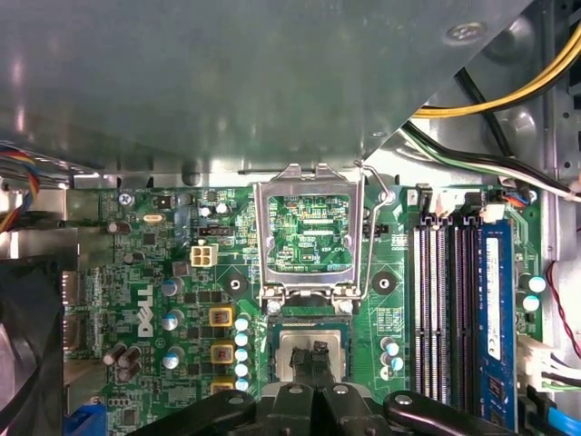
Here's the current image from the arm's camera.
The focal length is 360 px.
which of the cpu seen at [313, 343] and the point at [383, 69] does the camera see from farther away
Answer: The cpu seen at [313, 343]
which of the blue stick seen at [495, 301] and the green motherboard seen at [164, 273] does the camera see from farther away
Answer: The green motherboard
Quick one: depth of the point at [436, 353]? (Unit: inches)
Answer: 7.0 inches
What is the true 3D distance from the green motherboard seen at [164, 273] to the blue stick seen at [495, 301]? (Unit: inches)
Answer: 6.2 inches
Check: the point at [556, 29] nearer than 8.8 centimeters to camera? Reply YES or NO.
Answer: NO
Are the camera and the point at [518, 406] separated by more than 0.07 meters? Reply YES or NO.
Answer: YES
